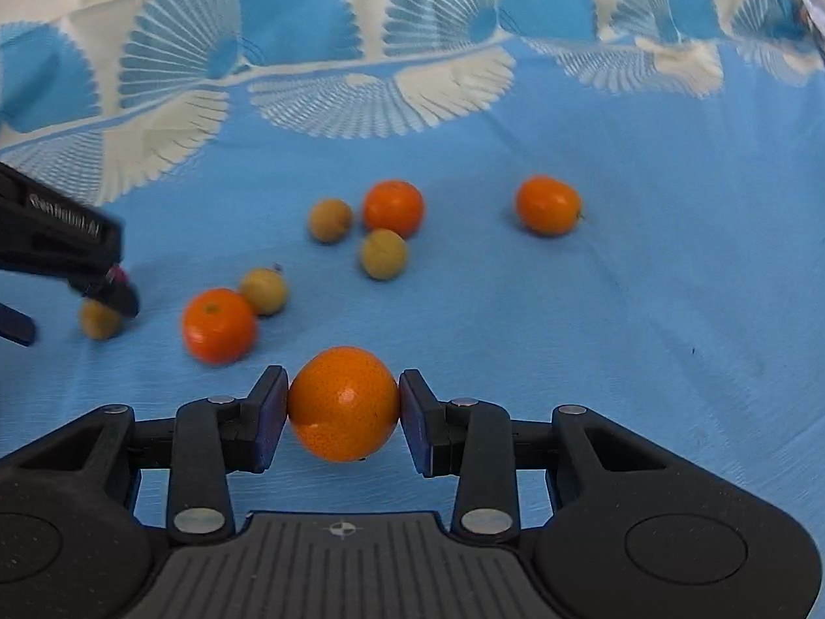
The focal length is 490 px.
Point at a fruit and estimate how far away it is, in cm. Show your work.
Location: (343, 399)
Opposite edges: (303, 445), (384, 365)
Size in pixels = √((384 − 303)² + (445 − 365)²) = 114 px
Actual size ≈ 3.1 cm
Distance = focal length × actual size / size in pixels = 490 × 3.1 / 114 = 13.3 cm
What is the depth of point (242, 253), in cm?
29.1
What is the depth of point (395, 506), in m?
0.160
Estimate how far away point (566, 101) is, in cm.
37.0
